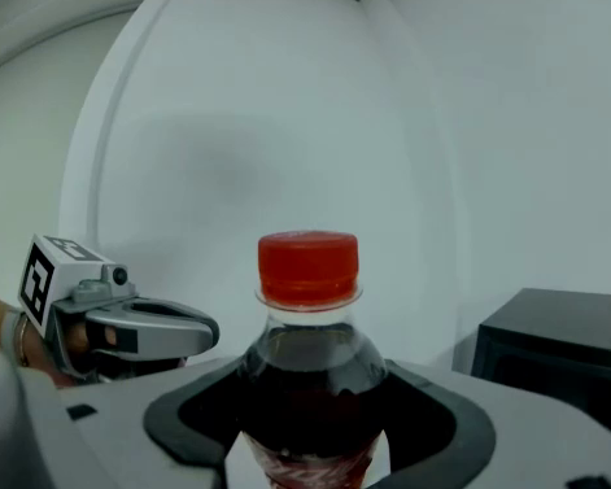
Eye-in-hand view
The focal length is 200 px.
Please verify whether the lens is less than 120 centimeters from point [374, 88]. Yes or no?
Yes.
How far back is point [433, 196] relative to point [223, 116], as seen by the camera?
14.8 centimeters.
I want the one farther from the camera, point [222, 182] or point [155, 273].
Point [222, 182].
From where this photo was taken, how far away is point [209, 250]?
40.4 centimeters.
distance camera point [463, 323]
48.8 centimeters.
Roughly how far is point [374, 88] from point [433, 196] in the actual scene?
44.8 centimeters.
